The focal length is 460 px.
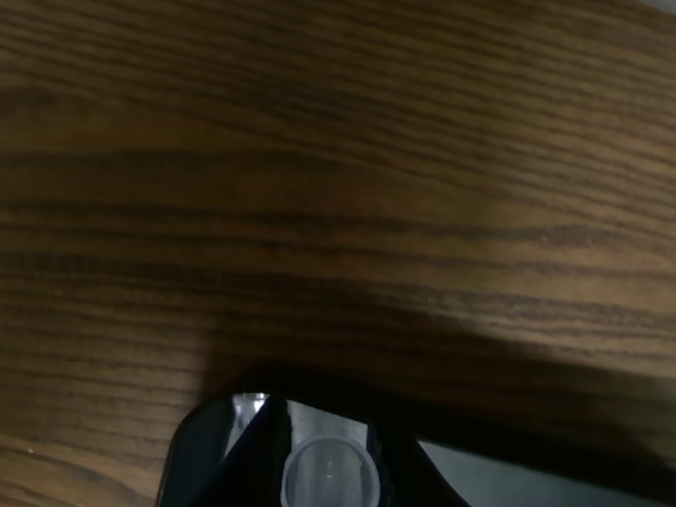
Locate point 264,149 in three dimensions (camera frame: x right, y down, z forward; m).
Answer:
(-0.024, -0.034, 0.149)

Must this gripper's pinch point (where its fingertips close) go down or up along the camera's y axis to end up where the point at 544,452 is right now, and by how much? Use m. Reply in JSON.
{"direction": "down", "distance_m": 0.034}

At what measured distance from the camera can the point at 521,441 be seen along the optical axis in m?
0.162

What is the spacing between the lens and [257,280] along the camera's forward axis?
153mm

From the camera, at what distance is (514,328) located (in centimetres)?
15.7

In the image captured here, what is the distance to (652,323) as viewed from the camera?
0.525 feet

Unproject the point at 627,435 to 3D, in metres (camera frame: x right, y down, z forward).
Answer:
(0.103, 0.065, 0.163)

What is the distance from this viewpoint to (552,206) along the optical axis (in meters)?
0.157

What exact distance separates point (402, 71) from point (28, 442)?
182 mm

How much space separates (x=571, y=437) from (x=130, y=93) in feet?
0.627

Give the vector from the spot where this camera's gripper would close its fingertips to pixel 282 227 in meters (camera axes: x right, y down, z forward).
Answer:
(-0.016, -0.045, 0.055)

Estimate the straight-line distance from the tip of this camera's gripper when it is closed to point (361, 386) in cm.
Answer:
6.3

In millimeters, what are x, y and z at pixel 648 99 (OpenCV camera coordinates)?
(105, -52, 155)

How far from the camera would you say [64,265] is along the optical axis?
15.1cm

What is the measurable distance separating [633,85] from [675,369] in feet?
0.327

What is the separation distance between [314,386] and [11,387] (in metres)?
0.106

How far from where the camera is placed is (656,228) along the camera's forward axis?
160 millimetres

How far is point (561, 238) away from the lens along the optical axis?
15.7 cm

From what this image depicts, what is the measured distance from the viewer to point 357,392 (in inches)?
6.21

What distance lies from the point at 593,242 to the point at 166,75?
153 millimetres

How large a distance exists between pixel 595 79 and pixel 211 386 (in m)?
0.167

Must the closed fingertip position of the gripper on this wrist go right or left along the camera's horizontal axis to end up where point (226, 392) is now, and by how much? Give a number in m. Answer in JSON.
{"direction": "left", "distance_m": 0.037}
